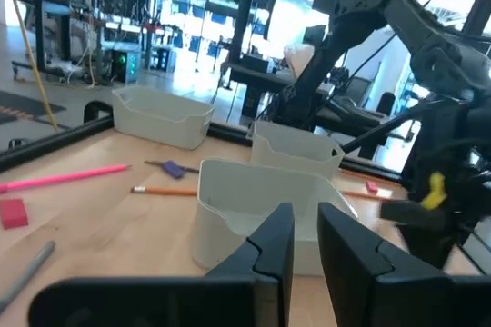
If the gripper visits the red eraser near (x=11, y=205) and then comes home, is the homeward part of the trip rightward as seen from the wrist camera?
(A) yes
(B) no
(A)
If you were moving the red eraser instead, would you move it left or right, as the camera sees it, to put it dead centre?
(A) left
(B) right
(B)
